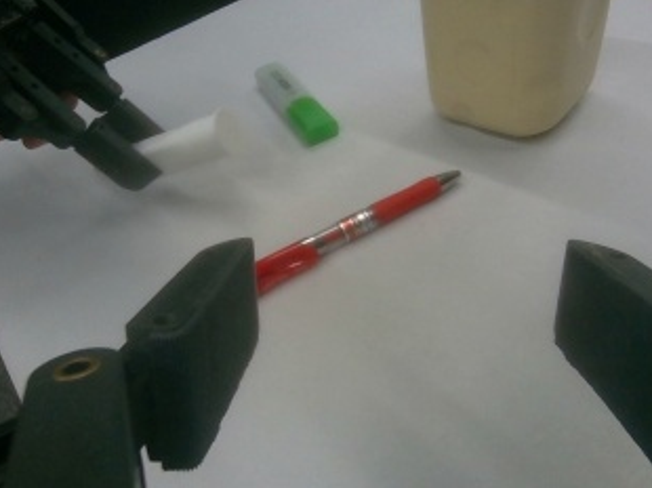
> How wide must the gripper open to fit around the green cap? Give it in cm. No need to be exact. Spell it out.
two centimetres
> How distant is the green cap at pixel <314, 125> from the pen at pixel <282, 263>? Give it in cm. No need to be exact. Spell it out.
twelve centimetres
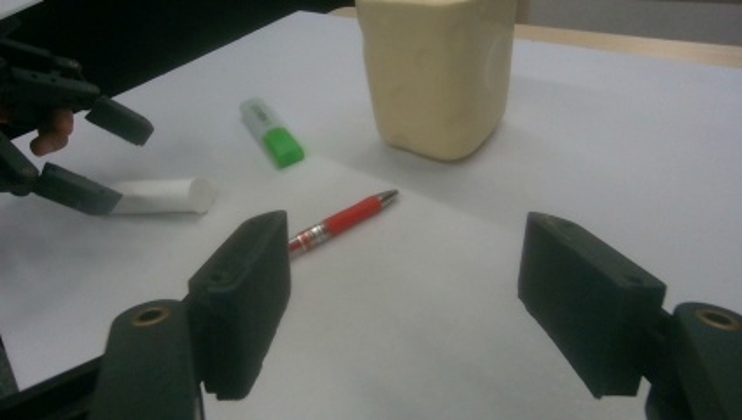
> How distant is the pen at pixel <312, 237> from the green cap at pixel <282, 144>? Give it in cm. No need to be exact. Spell it out.
eleven centimetres
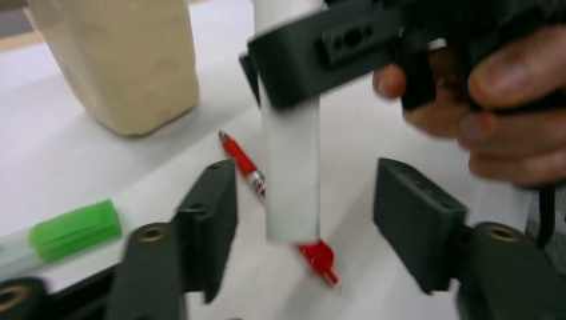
> How distant is the red pen at pixel <317, 252> from the bright green cap at pixel <87, 226>? Give it in cm. No need to be exact. Spell it out.
fourteen centimetres
